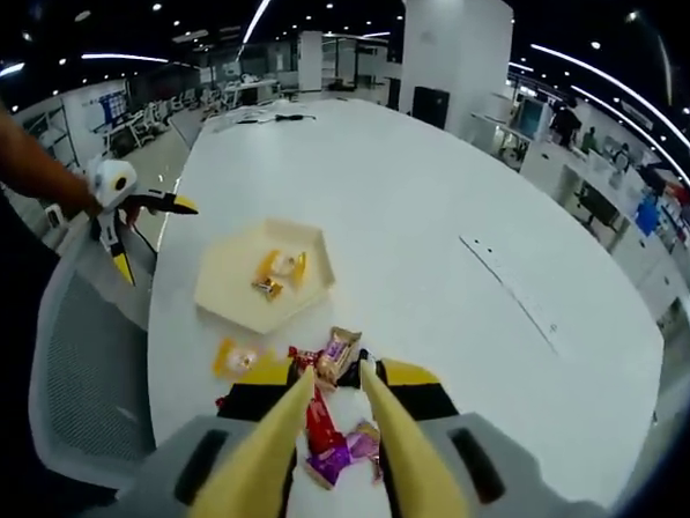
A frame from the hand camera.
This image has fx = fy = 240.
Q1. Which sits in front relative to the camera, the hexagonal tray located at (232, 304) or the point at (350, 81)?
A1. The hexagonal tray located at (232, 304).

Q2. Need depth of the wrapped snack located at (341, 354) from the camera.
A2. ~26.3 cm.

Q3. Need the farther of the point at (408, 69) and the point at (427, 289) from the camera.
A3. The point at (408, 69).

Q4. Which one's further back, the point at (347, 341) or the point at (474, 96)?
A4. The point at (474, 96).

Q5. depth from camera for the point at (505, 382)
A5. ~24.7 cm.

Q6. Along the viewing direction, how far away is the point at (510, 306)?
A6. ~33.6 cm.

